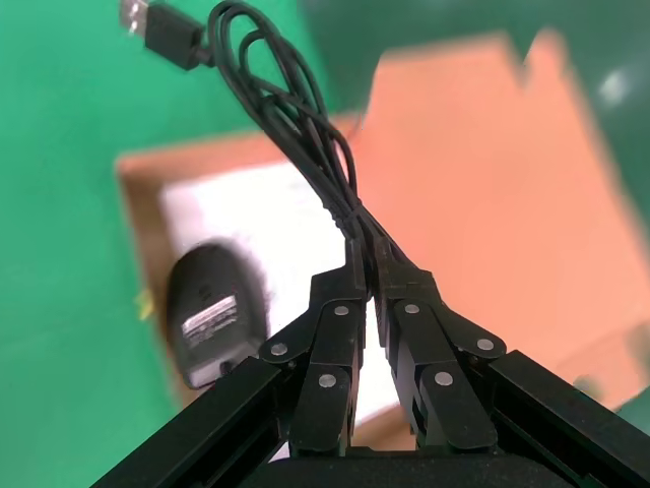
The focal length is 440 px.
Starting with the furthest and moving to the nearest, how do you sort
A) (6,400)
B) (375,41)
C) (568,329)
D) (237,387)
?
1. (375,41)
2. (568,329)
3. (6,400)
4. (237,387)

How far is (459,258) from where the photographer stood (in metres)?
0.32

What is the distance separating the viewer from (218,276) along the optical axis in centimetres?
30.5

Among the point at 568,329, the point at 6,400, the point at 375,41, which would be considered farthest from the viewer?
the point at 375,41

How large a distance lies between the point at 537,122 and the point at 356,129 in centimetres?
17.0

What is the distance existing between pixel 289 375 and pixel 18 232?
27.6 cm

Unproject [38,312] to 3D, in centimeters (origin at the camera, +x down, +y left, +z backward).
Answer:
(4.3, 18.2, -28.4)

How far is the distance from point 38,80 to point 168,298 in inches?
7.35

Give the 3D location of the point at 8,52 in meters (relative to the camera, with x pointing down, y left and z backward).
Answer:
(-0.138, 0.227, -0.325)

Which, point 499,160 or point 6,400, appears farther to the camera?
point 499,160

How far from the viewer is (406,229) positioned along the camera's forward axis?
319mm

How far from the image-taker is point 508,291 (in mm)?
328

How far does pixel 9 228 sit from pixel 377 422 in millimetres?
287

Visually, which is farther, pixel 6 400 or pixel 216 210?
pixel 216 210

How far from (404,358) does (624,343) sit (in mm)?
346

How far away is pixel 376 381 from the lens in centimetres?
34.0

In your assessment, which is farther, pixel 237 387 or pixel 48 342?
pixel 48 342

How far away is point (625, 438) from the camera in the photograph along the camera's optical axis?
7.3 cm

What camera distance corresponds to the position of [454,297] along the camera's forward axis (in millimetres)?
315

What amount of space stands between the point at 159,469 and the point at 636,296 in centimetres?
42.0

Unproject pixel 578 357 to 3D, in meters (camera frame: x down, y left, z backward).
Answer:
(0.088, -0.198, -0.336)

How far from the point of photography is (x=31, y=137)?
31.3cm

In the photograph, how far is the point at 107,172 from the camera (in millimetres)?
324
